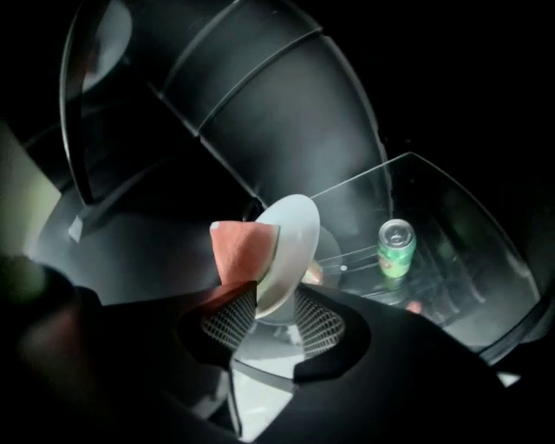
<question>Order the spot at (254, 264) and the green drink can at (396, 245) by distance to the camera: which is closest?</question>
<answer>The closer one is the spot at (254, 264).</answer>
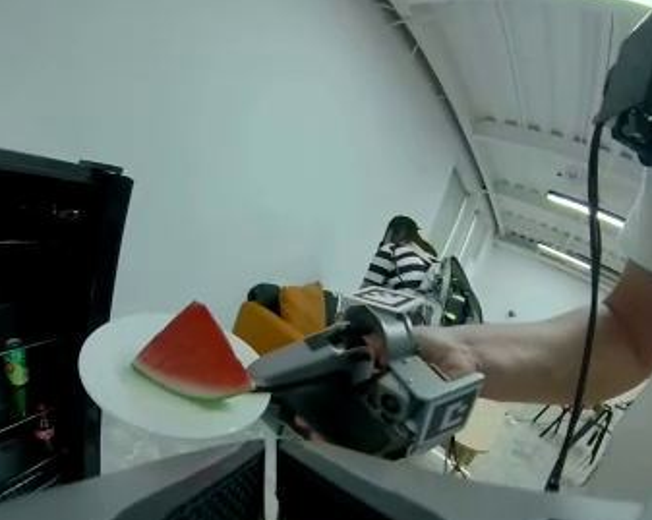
<question>Order the plate at (120, 377) and the spot at (229, 118) by distance to the camera: which is closest?</question>
<answer>The closer one is the plate at (120, 377).</answer>
